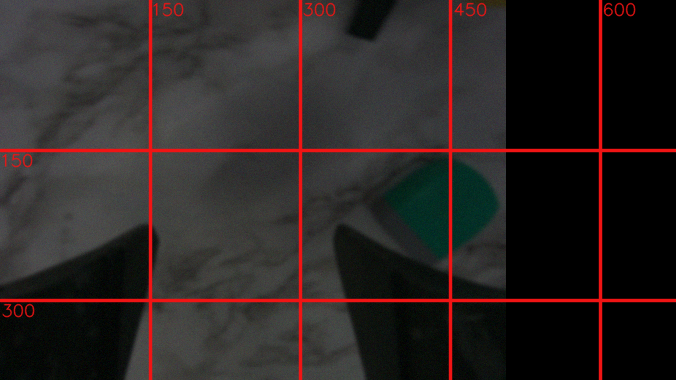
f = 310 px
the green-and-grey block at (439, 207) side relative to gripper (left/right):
right
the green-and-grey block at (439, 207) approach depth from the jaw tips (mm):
14
